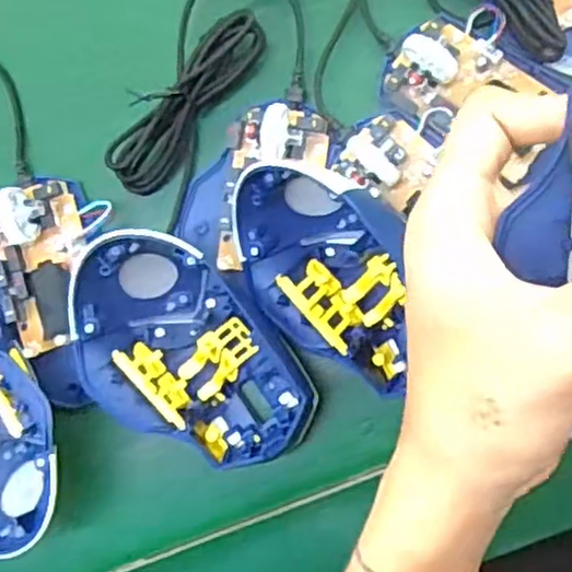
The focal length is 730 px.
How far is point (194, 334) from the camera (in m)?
0.305
